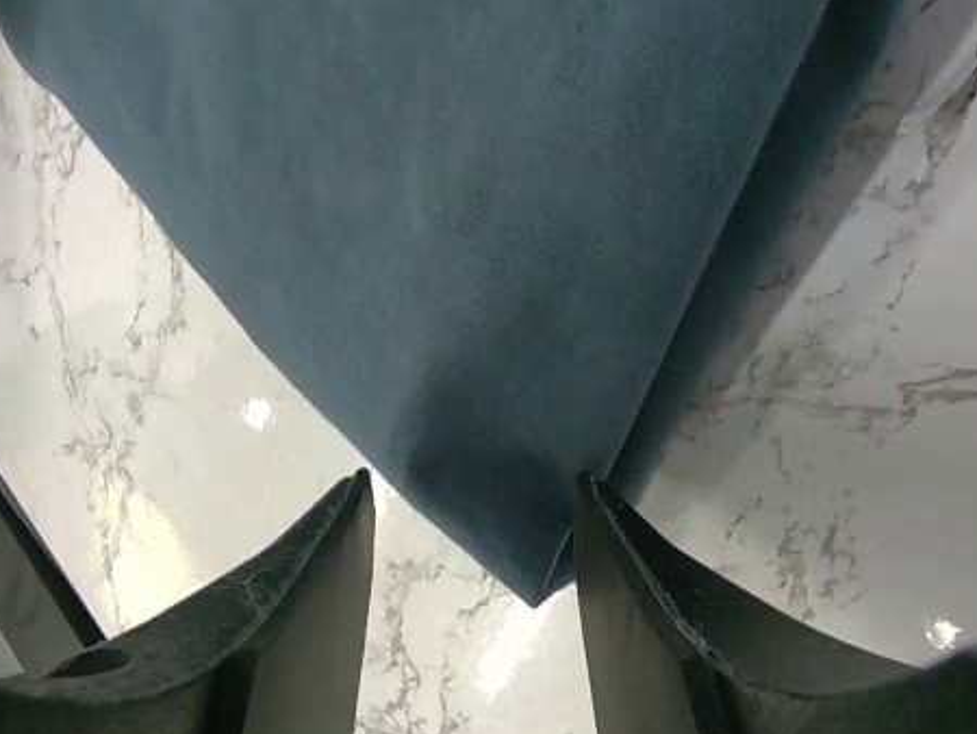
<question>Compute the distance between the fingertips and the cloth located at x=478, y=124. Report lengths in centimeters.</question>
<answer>6.3 centimeters</answer>
